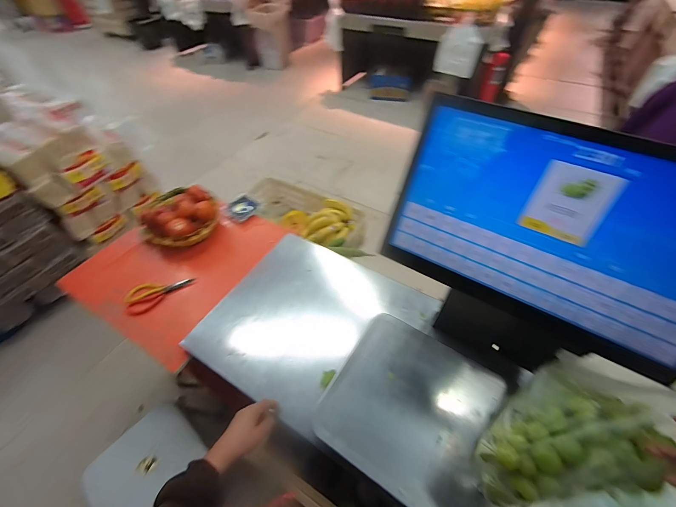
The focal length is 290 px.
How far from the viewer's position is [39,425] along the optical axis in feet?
4.779

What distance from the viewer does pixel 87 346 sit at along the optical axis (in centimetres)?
179.1

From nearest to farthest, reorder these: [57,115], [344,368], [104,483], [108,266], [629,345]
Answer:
[629,345], [344,368], [104,483], [108,266], [57,115]

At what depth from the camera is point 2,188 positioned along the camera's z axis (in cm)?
144.2

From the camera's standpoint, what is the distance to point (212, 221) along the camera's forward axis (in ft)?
3.387

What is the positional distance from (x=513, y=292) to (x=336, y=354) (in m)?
0.475

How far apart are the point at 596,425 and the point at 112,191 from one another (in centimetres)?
233.0

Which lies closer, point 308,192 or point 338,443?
point 338,443

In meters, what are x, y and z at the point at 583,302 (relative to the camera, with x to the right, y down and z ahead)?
(0.293, 0.058, 0.351)

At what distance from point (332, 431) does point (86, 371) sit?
72.58 inches

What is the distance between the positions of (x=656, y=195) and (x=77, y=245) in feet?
7.887

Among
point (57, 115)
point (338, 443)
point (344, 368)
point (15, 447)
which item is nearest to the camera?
point (338, 443)

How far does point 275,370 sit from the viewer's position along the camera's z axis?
2.371 feet

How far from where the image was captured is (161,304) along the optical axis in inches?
35.04

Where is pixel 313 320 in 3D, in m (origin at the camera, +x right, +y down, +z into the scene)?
(-0.066, 0.186, 0.812)

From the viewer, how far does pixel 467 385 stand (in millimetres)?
639

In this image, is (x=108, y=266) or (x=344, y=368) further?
(x=108, y=266)

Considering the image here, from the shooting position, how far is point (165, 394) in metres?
1.487

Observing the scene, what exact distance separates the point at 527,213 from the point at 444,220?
0.096 m

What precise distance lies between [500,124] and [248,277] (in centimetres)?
73.6

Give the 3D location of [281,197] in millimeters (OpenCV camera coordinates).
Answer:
(-332, -327, 1732)

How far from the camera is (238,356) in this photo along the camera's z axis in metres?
0.753

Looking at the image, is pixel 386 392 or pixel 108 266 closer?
pixel 386 392
